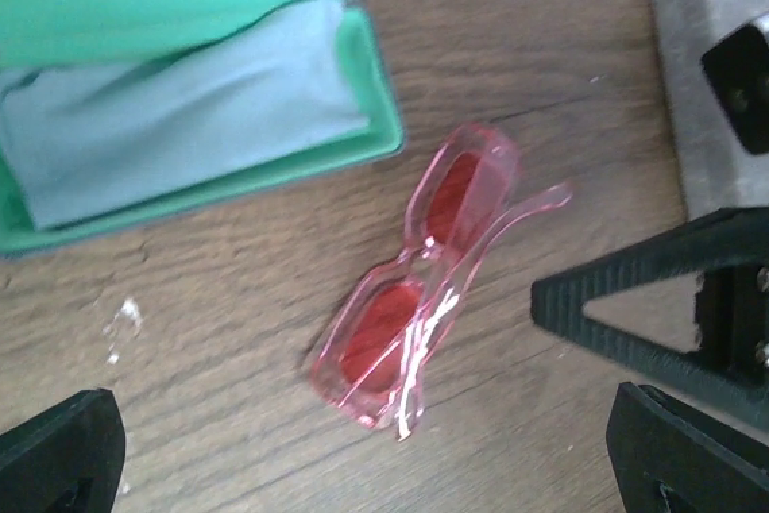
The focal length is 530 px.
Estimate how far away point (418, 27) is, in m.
0.26
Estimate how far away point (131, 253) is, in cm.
19.8
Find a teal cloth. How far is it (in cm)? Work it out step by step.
Location: (95, 139)
Opposite edges: (3, 155), (342, 76)
Size in the image = √((342 - 3)² + (155 - 76)²) = 348 px
Real size ≈ 13.0 cm
Distance from the camera = focal length × real size / size in the image = 530 × 13.0 / 348 = 19.8 cm
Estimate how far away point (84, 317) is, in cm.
19.0
